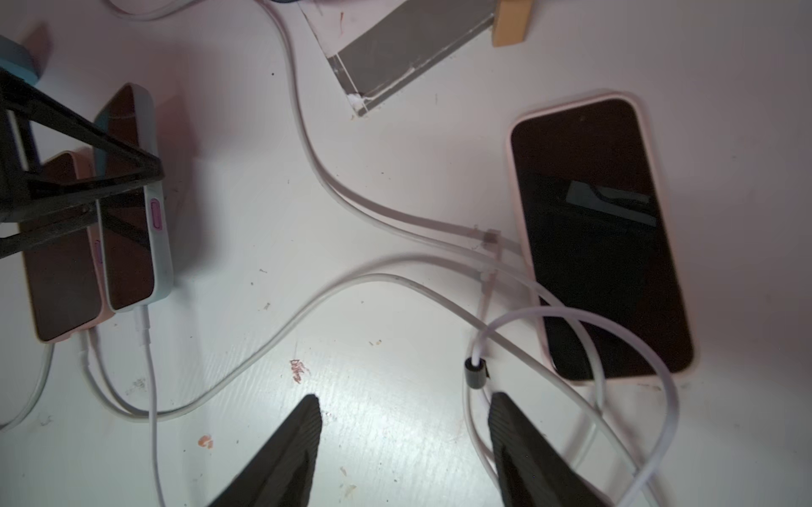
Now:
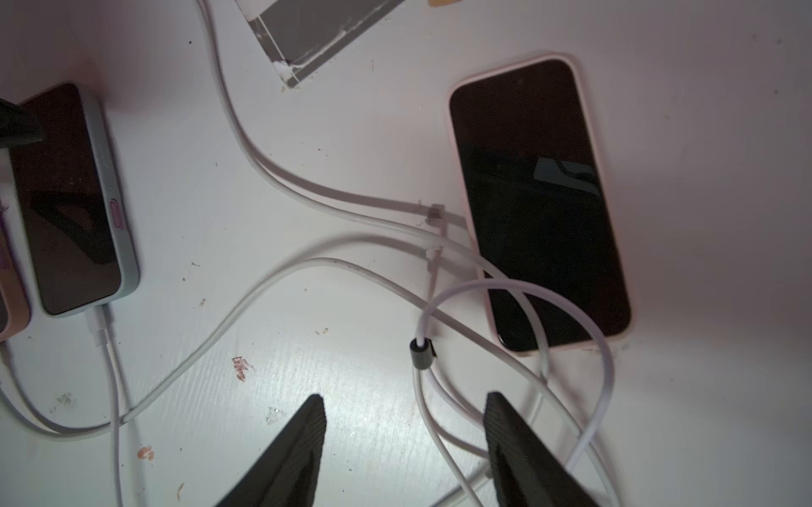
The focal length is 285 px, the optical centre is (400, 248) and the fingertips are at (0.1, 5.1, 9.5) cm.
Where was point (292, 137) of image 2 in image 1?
[358, 160]
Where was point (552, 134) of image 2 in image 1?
[612, 167]
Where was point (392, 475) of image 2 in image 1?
[437, 491]
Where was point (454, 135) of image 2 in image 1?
[514, 166]
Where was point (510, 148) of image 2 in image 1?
[568, 179]
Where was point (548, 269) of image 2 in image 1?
[605, 299]
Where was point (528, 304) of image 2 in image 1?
[585, 333]
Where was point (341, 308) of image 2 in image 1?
[396, 322]
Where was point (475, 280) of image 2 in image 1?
[531, 306]
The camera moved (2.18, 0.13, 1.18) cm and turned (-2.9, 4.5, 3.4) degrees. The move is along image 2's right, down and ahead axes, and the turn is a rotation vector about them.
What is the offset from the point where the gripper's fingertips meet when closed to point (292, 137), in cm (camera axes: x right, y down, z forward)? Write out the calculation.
Same point in image 1: (358, 160)
Lens distortion: small
Corrected for the turn = (358, 160) rotated by (2.9, -4.5, -3.4) degrees = (328, 146)
Disparity in x = 328 - 292 = 36 px
Pixels from centre = 328 - 400 = -72 px
Depth = (focal length · move right - pixels from centre · move ahead) / disparity = (285 · 2.18 - (-72) · 1.18) / 36 = (621.3 - (-84.96)) / 36 = 706.26 / 36 = 19.6 cm
Right of the camera ≈ -7.5 cm
Down from the camera ≈ -7.1 cm
Offset = (right, down, depth) - fingertips = (-7.5, -7.1, 19.6) - (0.1, 5.1, 9.5) = (-7.6, -12.2, 10.1) cm
Would the fingertips close on that exact spot? no
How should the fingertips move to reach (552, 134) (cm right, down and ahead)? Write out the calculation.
Same point in image 1: (612, 167)
Lens distortion: small
Corrected for the turn = (612, 167) rotated by (2.9, -4.5, -3.4) degrees = (577, 144)
Disparity in x = 577 - 552 = 25 px
Pixels from centre = 577 - 400 = 177 px
Depth = (focal length · move right - pixels from centre · move ahead) / disparity = (285 · 2.18 - 177 · 1.18) / 25 = (621.3 - 208.86) / 25 = 412.44 / 25 = 16.5 cm
Right of the camera ≈ 8.8 cm
Down from the camera ≈ -6.2 cm
Offset = (right, down, depth) - fingertips = (8.8, -6.2, 16.5) - (0.1, 5.1, 9.5) = (8.7, -11.3, 7.0) cm
Would the fingertips close on that exact spot? no
